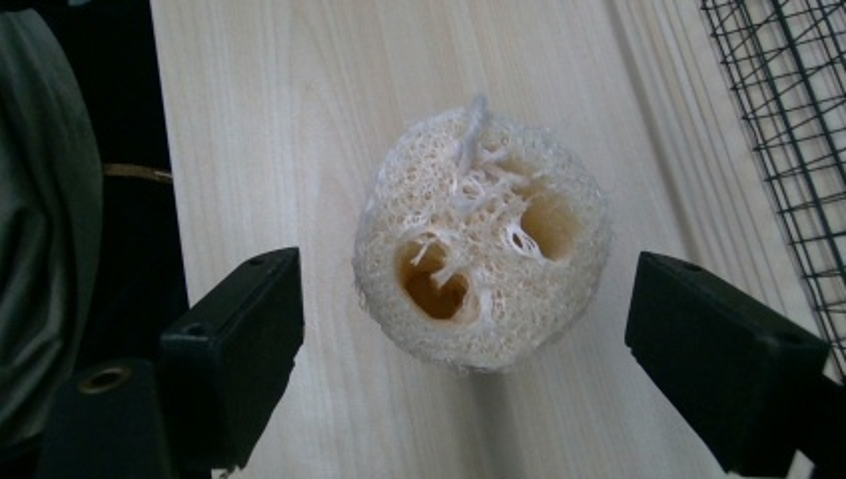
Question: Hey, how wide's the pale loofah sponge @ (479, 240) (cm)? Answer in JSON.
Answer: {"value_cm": 5.7}

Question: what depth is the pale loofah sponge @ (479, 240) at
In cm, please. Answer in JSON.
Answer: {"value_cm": 10.0}

